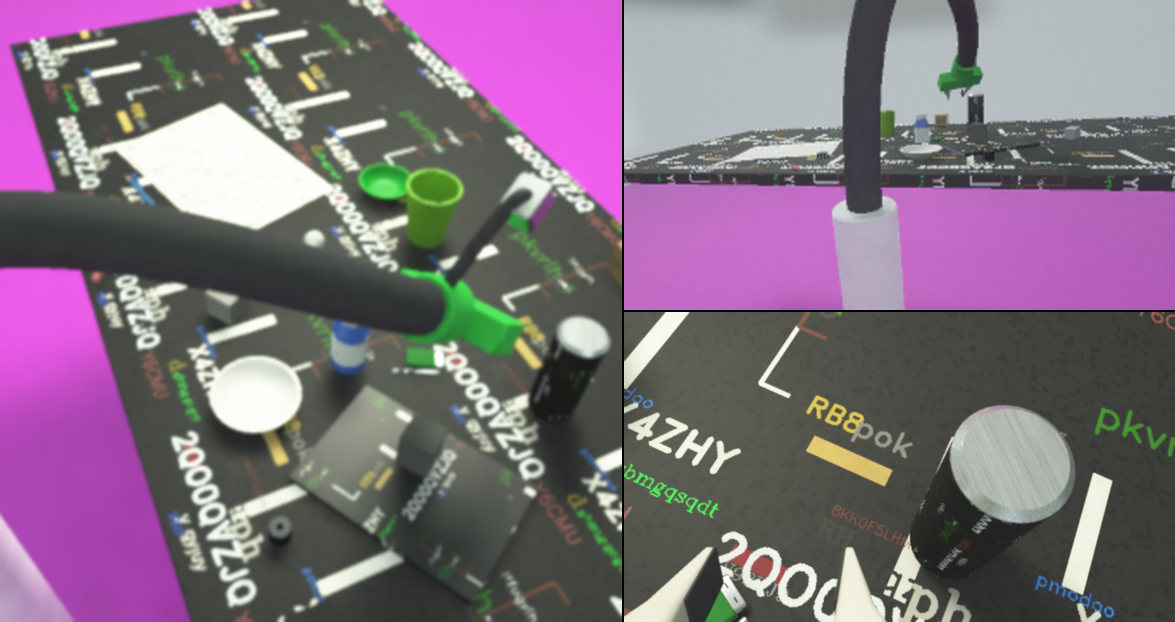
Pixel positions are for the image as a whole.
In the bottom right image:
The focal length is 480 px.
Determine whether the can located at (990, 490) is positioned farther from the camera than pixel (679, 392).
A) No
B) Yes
A)
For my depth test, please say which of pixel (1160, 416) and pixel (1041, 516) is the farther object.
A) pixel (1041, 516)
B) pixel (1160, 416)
B)
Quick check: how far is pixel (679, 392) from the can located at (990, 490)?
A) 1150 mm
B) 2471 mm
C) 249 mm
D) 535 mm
C)
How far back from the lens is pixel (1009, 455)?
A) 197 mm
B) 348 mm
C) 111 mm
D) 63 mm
A)
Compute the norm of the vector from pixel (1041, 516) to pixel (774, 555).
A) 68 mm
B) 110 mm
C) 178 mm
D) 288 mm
C)
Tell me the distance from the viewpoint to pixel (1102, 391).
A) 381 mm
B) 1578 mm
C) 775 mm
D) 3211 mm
A)
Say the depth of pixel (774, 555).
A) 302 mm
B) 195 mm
A)
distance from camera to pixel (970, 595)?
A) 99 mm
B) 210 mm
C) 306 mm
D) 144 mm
C)
